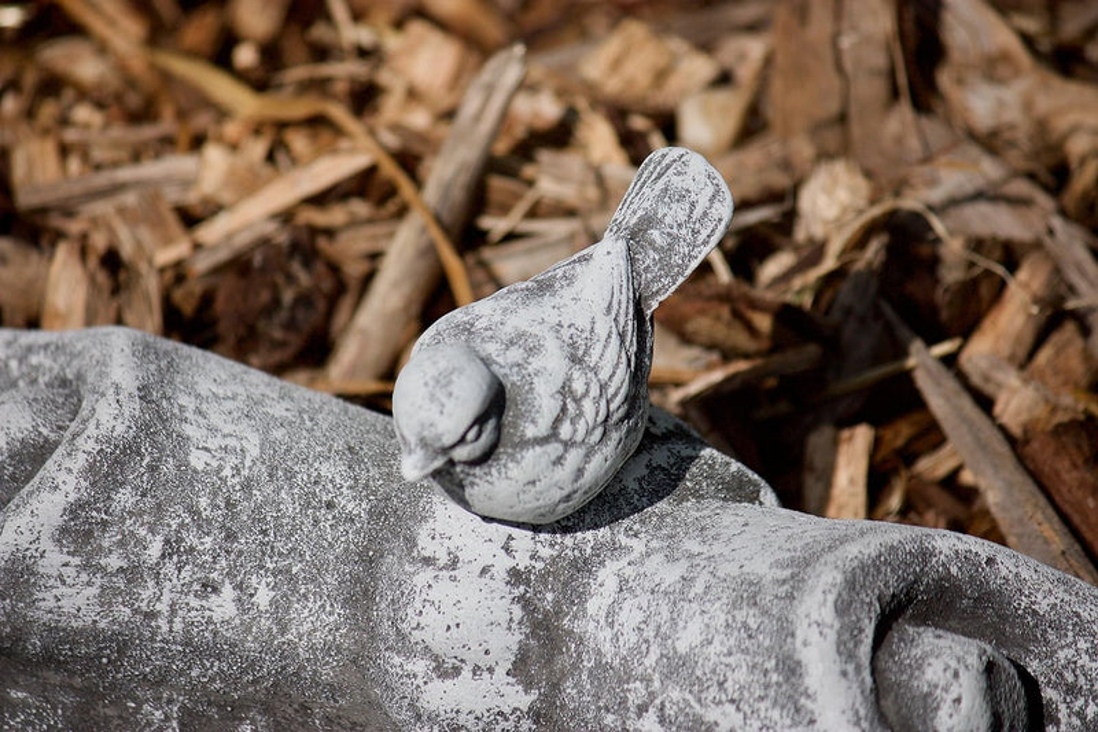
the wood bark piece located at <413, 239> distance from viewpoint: 44.4 cm
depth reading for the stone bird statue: 25.5 cm
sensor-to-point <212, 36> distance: 53.0 cm
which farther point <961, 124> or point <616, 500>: Point <961, 124>
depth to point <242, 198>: 48.1 cm
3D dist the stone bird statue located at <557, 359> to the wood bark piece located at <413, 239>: 19.6 cm
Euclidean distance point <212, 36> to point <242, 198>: 8.2 cm
